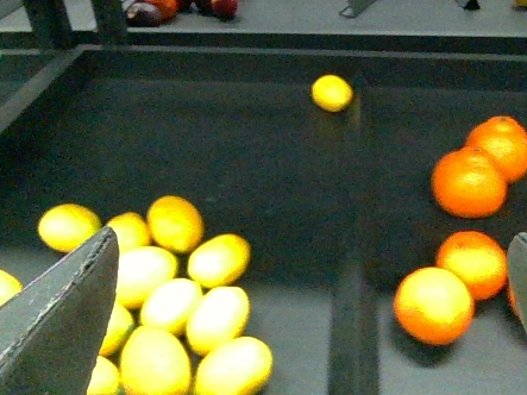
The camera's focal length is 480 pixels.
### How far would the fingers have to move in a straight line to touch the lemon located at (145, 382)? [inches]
15.8 inches.

